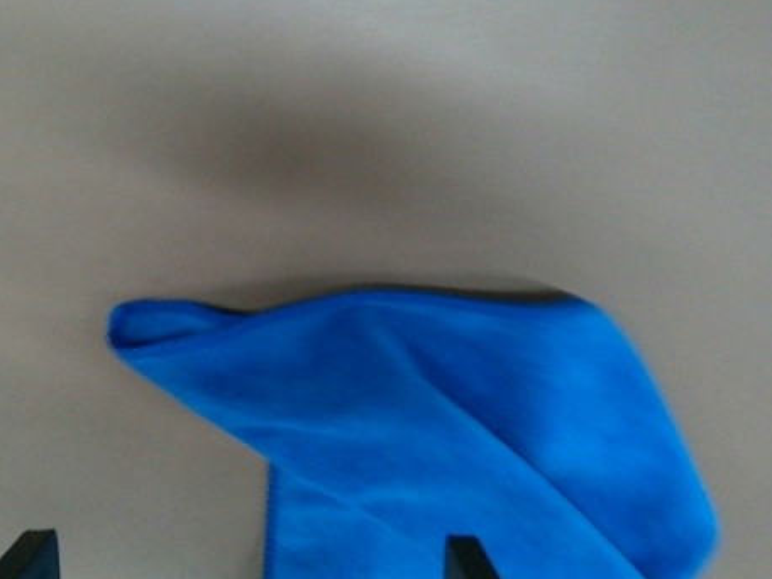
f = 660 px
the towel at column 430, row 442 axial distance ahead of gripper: 0.090 metres
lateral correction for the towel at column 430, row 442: right
